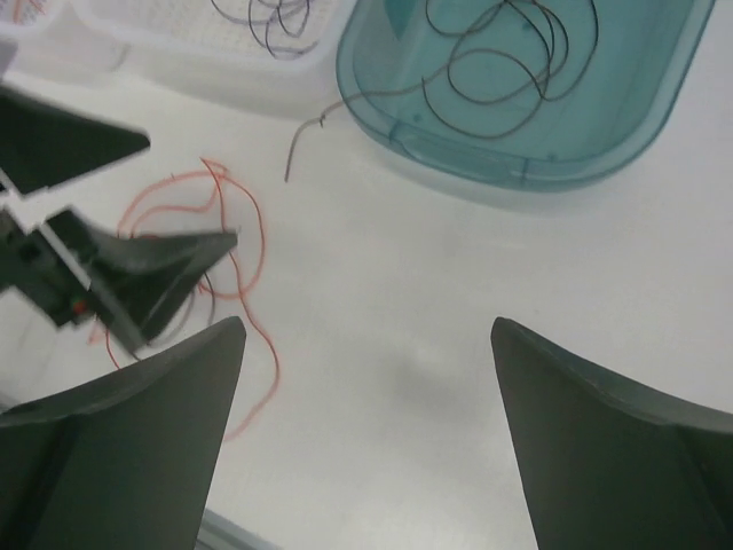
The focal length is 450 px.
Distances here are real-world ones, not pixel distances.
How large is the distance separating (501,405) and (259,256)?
25.3 centimetres

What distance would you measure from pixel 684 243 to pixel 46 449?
422 mm

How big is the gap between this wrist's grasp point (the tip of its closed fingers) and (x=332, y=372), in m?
0.249

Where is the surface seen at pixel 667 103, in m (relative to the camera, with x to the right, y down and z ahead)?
(0.203, -0.120, 0.300)

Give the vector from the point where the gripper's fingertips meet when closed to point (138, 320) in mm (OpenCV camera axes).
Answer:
(-114, 2, 73)

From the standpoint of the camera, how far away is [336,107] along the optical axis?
0.446 meters

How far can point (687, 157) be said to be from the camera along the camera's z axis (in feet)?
1.212

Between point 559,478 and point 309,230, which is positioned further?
point 309,230

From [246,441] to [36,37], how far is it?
1.388ft

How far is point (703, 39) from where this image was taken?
389 mm

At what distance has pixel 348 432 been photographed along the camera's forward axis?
0.375 metres

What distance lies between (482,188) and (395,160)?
85mm

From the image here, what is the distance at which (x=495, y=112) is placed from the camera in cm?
40.9

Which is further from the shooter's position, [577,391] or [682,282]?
[682,282]

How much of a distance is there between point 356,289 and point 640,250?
238mm

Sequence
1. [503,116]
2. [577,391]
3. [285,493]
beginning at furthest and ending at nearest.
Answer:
[503,116] > [285,493] > [577,391]

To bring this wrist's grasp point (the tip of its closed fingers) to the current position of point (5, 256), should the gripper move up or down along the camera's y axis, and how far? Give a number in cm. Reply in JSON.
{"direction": "up", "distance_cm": 2.8}

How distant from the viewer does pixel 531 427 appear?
0.376ft

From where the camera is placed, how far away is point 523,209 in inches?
15.23

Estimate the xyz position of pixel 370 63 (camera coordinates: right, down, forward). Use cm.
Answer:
(0.2, -19.2, 39.2)

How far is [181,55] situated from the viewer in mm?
370

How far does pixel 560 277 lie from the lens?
1.209 feet

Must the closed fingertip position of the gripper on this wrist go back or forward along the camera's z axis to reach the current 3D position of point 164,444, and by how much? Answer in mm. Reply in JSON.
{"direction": "back", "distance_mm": 54}

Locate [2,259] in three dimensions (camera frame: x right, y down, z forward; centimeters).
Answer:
(-15.3, -0.9, 18.5)

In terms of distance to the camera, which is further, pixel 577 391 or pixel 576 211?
pixel 576 211

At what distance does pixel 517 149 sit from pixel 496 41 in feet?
0.379

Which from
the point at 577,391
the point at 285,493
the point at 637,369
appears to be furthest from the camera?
the point at 285,493
